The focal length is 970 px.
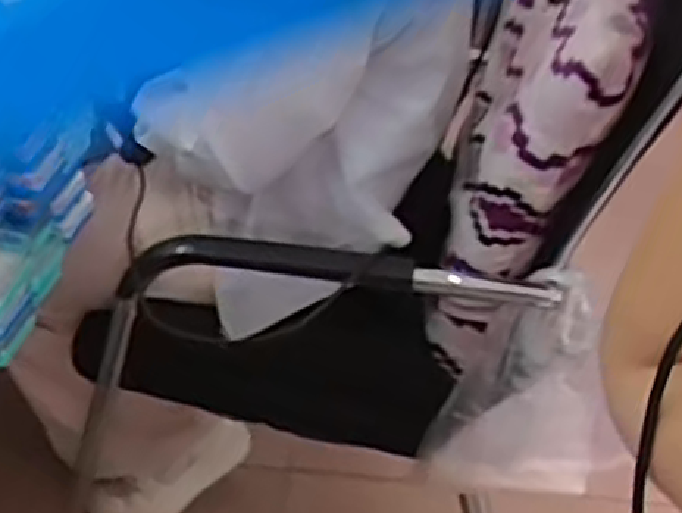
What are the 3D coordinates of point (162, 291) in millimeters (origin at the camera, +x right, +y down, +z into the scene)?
(-173, 34, 940)

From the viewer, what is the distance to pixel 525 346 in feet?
2.718

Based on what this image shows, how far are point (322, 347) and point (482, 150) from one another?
235 millimetres

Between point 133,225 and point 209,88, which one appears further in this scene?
point 133,225

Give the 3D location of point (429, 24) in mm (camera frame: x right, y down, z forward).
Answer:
(61, -158, 665)

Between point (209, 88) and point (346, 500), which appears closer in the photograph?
point (209, 88)

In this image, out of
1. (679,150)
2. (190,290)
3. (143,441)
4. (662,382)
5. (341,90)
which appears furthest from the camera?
(143,441)

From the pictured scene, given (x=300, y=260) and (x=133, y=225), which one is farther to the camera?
(x=133, y=225)

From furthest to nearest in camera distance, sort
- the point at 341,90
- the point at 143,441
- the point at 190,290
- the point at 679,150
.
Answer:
the point at 143,441 → the point at 190,290 → the point at 679,150 → the point at 341,90

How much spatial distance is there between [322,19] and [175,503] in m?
0.782

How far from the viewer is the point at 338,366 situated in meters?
0.919

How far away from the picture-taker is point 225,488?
128.7 centimetres

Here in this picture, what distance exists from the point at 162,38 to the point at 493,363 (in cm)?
39.7

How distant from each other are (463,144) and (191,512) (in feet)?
2.052

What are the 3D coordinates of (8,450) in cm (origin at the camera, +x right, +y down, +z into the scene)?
(-46.1, 26.9, 133.9)

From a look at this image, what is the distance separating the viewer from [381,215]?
84.9cm

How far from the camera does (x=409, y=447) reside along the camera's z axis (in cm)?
98.2

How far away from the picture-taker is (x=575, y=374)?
842 millimetres

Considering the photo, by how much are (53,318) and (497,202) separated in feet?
1.591

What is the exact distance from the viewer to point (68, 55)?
80.3cm

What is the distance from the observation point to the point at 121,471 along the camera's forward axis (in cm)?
122.1

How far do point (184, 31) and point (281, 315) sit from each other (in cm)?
28.6

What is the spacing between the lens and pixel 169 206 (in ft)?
3.014
